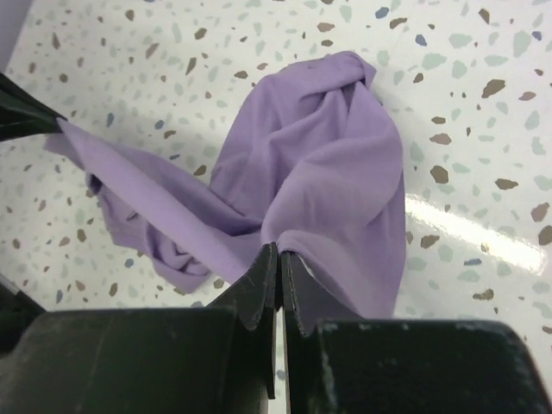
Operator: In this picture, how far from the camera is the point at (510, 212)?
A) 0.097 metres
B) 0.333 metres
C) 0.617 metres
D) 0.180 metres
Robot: B
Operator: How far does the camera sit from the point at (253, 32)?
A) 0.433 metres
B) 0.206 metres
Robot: A
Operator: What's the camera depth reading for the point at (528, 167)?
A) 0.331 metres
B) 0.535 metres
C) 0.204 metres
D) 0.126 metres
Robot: A
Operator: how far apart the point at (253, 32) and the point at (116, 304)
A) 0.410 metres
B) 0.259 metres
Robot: A
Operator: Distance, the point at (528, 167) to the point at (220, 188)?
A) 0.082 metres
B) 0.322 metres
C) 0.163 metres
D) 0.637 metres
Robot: B
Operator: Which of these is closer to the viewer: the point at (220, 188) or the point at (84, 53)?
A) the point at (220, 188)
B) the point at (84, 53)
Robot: A
